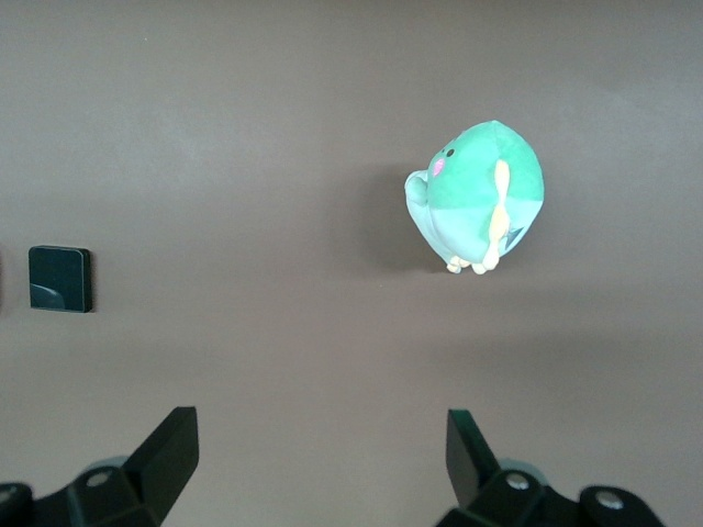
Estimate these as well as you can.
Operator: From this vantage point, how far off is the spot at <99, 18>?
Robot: 517 millimetres.
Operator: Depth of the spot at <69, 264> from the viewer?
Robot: 549 millimetres.
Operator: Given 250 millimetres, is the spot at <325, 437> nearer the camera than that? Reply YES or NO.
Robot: NO.
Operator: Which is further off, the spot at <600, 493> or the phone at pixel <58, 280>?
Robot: The phone at pixel <58, 280>.
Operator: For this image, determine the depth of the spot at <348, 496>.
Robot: 599 millimetres.
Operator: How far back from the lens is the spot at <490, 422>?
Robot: 576 millimetres.
